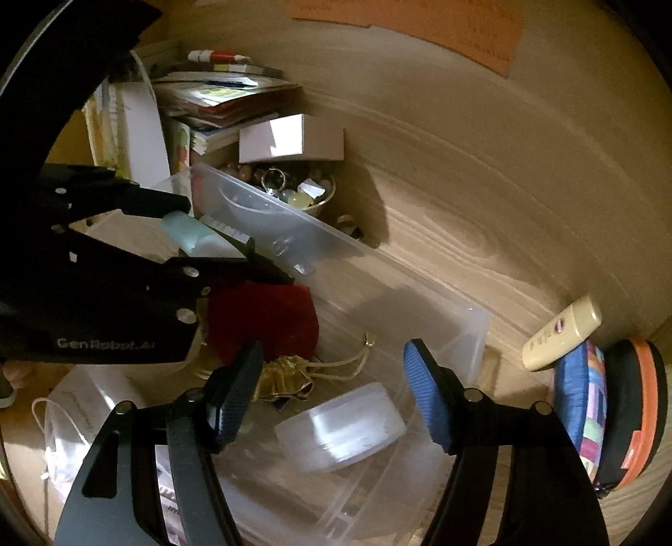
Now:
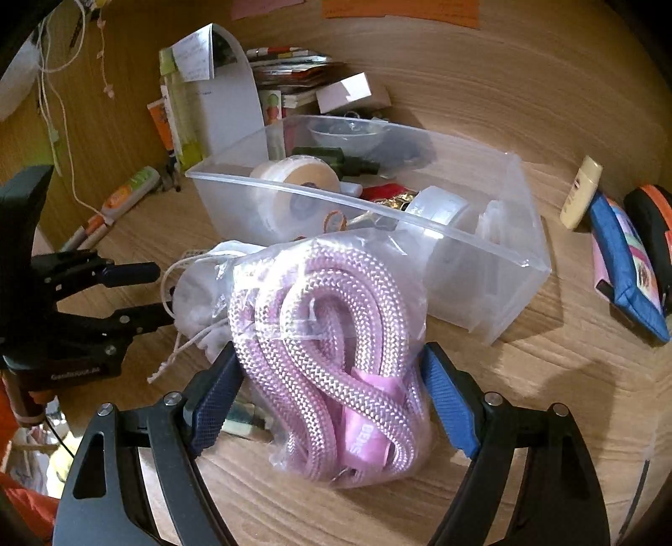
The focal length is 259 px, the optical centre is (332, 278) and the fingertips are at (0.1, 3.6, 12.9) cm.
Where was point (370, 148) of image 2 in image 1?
[289, 227]
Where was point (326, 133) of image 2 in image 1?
[232, 202]
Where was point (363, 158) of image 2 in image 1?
[278, 239]
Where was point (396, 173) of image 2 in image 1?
[317, 263]
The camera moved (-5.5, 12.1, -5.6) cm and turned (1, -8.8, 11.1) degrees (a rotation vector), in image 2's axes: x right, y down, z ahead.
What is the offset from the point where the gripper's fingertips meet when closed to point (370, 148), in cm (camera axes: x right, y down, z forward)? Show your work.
Match in image 1: (289, 227)
Lens distortion: too large to triangulate
Depth by eye ≈ 25.8 cm
Right of the camera ≈ 4.1 cm
Down from the camera ≈ -14.2 cm
Offset = (right, down, depth) - fingertips = (4.1, -14.2, 25.8) - (0.1, 3.6, 12.9) = (4.0, -17.8, 12.9) cm
Between the fingers? no
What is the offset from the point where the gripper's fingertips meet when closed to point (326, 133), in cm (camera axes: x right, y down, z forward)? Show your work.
Match in image 1: (232, 202)
Lens distortion: too large to triangulate
Depth by eye ≈ 26.5 cm
Right of the camera ≈ -0.8 cm
Down from the camera ≈ -16.6 cm
Offset = (right, down, depth) - fingertips = (-0.8, -16.6, 26.5) - (0.1, 3.6, 12.9) = (-0.9, -20.2, 13.6) cm
Between the fingers? no
